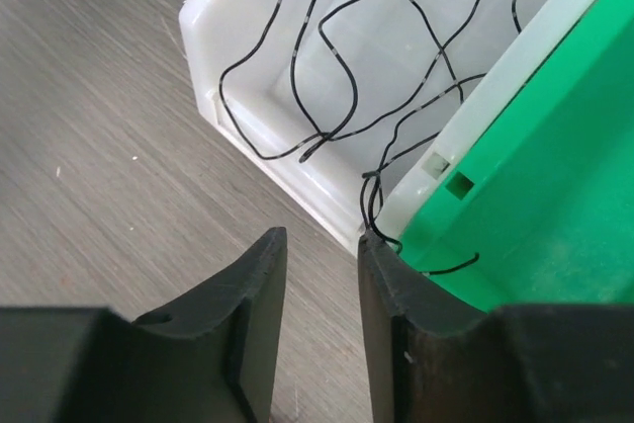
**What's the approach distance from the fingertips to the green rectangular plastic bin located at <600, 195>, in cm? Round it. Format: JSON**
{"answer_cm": 4}

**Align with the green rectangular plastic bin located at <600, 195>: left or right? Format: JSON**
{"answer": "right"}

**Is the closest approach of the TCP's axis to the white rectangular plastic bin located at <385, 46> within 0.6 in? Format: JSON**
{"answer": false}

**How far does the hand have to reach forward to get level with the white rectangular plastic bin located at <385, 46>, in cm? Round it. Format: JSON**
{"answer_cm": 11}

